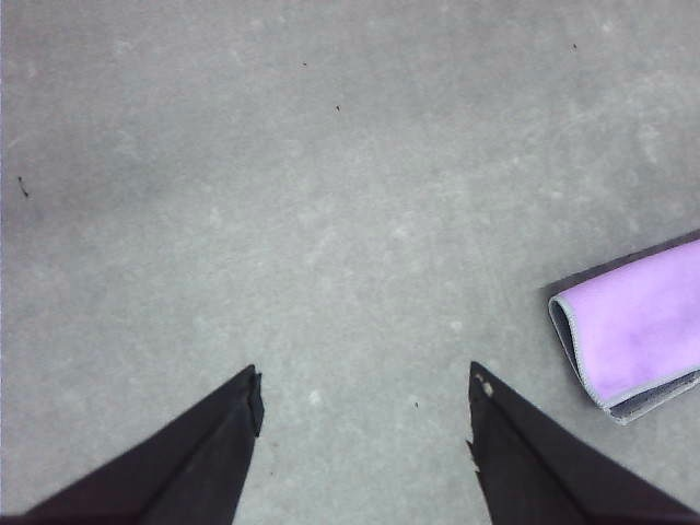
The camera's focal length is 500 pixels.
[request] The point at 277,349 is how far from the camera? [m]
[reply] It's about 0.377 meters away.
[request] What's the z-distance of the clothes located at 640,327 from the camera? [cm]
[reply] Somewhere near 41.6 centimeters.
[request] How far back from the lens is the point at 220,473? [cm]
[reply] Depth: 9.7 centimeters.
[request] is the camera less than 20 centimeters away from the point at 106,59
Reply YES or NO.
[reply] NO
